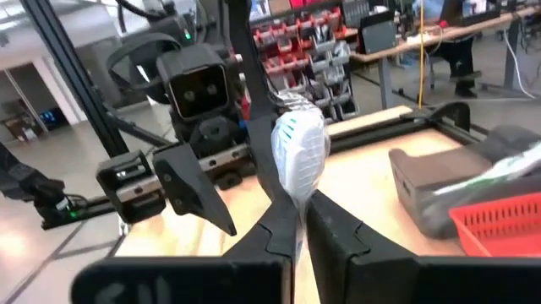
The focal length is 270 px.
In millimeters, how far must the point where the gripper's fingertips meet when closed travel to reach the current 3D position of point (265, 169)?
82

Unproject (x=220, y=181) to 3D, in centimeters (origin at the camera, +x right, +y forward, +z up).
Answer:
(-4.5, 23.6, -2.5)

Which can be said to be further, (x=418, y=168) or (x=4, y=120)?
(x=4, y=120)

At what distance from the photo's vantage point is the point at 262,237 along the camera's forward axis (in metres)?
0.066

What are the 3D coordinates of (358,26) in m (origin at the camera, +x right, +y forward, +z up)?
(0.636, 1.988, 0.927)

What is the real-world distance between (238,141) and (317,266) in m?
0.162

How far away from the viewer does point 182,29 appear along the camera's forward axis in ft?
0.823

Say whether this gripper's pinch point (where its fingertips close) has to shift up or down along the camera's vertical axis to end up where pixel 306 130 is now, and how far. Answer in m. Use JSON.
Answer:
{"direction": "up", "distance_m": 0.026}

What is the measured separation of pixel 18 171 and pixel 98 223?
6.972 ft

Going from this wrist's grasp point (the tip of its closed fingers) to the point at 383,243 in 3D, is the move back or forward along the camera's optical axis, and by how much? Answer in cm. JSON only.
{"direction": "back", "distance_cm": 4.6}

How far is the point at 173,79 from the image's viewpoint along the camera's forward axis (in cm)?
19.4

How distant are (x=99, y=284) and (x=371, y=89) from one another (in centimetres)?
390.7

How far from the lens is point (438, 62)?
3.052m

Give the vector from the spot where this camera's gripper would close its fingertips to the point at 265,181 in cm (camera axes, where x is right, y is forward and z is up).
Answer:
(-1.5, 8.4, -0.1)

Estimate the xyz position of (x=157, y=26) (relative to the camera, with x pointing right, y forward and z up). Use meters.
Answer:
(-0.101, 0.239, 0.112)

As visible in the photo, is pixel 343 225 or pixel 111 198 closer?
pixel 343 225

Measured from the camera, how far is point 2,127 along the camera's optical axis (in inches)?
179.41

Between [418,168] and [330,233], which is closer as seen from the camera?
[330,233]

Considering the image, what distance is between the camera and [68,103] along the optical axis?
4.866 m

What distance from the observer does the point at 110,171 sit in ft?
0.644

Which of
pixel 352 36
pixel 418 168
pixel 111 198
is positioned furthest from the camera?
pixel 352 36

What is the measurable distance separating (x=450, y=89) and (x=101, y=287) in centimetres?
360.2

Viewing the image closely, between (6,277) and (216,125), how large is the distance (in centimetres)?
281.4

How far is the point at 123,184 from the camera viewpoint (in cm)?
20.5

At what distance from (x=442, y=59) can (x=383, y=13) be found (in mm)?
1185

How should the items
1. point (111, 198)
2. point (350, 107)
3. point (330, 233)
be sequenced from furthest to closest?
1. point (350, 107)
2. point (111, 198)
3. point (330, 233)

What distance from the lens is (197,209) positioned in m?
0.202
